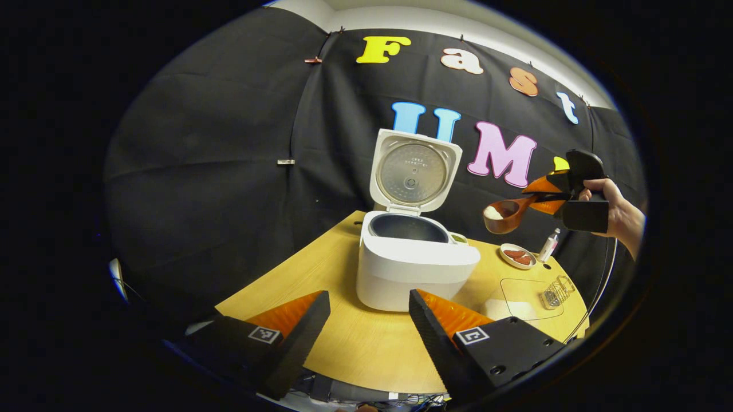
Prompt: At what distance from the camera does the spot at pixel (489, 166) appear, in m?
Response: About 0.721 m.

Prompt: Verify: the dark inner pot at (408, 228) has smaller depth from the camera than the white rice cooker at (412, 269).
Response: No.

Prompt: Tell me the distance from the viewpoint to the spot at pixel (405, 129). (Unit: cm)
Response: About 77.8 cm.

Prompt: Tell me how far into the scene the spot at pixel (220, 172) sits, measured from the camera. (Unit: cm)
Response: About 53.2 cm.

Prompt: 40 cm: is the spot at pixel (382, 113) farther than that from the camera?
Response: Yes.

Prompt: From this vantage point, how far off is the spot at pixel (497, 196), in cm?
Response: About 75.0 cm.

